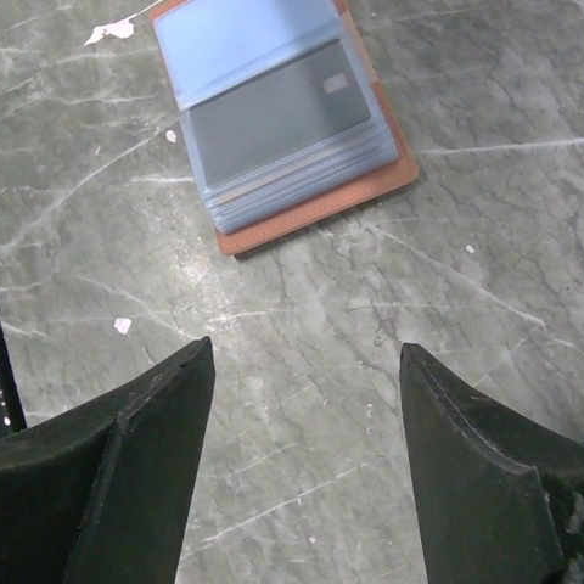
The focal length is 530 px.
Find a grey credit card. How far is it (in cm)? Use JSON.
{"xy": [301, 102], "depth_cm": 25.5}
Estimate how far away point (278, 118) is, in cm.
25.6
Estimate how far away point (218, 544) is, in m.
0.25
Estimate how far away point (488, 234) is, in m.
0.24
